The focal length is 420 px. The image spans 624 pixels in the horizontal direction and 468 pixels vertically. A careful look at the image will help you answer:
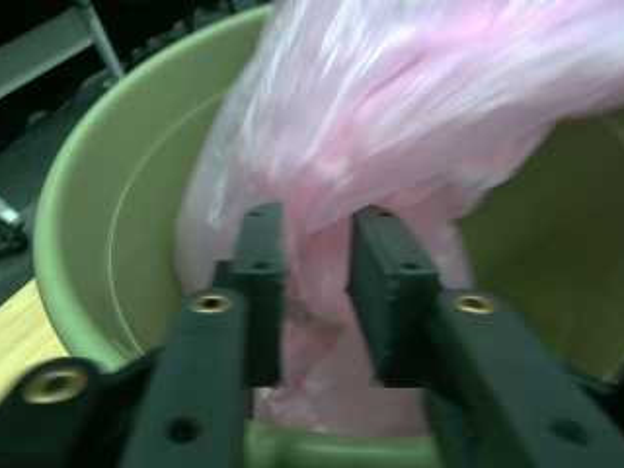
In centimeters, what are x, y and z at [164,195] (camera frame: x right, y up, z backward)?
(-7.2, 1.8, -20.0)

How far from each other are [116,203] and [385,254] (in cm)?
12.8

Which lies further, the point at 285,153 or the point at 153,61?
the point at 153,61

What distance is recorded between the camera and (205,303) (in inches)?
2.87

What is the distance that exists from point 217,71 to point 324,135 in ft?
0.381

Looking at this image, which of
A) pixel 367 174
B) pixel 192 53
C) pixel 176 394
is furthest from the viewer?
pixel 192 53

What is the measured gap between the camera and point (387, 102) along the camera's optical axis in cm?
12.4

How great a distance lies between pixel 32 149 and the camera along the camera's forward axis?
5.401 feet

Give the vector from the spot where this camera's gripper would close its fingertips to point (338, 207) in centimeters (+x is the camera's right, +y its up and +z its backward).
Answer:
(0.5, 1.3, -0.1)

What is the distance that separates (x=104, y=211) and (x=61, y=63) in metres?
2.049

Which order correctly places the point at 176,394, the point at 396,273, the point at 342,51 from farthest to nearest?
1. the point at 342,51
2. the point at 396,273
3. the point at 176,394

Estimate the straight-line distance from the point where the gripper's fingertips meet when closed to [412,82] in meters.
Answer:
0.058

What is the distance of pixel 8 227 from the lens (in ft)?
4.180

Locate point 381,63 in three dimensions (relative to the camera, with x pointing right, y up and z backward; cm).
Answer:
(2.1, 5.3, -13.3)

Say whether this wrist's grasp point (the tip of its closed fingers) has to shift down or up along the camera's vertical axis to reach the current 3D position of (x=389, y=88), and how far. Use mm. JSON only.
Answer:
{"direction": "up", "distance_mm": 50}

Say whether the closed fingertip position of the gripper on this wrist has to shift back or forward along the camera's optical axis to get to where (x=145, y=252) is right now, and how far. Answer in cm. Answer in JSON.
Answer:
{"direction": "forward", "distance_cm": 6.9}

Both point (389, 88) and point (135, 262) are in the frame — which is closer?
point (389, 88)

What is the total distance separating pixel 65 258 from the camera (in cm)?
12.1

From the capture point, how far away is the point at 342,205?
114 millimetres

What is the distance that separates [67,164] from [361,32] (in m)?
0.112

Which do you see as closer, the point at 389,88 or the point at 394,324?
the point at 394,324

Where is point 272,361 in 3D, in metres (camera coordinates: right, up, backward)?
(-0.008, -0.026, -0.084)

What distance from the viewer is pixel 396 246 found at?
0.089 m

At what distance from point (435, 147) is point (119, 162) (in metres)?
0.128

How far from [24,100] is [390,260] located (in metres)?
2.134

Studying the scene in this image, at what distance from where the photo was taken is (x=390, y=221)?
0.331ft

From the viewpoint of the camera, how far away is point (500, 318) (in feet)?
0.237
